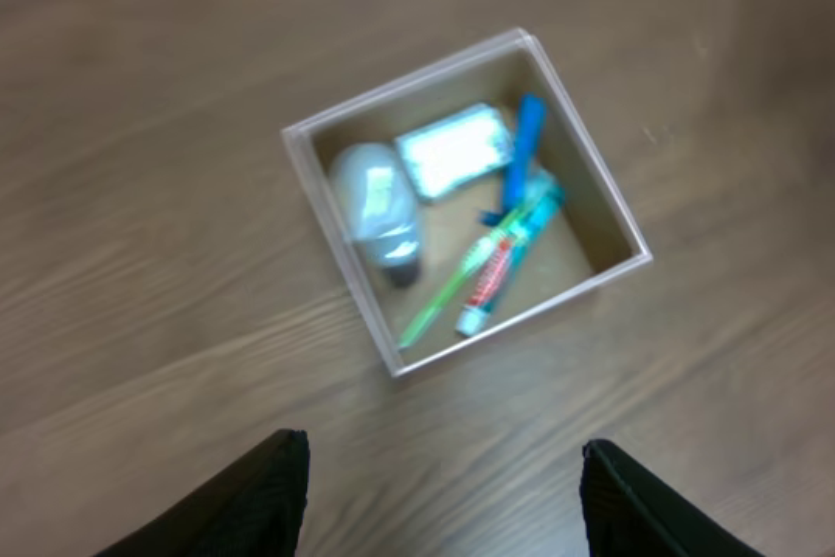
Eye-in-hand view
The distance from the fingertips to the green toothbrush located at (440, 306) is 343 mm.
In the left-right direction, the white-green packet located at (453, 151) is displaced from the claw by 11 mm right.
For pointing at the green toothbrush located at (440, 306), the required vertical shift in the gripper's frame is down.
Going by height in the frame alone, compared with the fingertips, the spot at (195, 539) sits lower.
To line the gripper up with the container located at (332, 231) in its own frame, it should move 75 mm left and 53 mm down.
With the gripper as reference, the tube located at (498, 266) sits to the right.
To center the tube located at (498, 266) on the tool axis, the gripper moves 48 mm right and 103 mm down.
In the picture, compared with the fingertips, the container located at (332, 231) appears higher.
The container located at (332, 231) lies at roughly 351 mm from the camera.
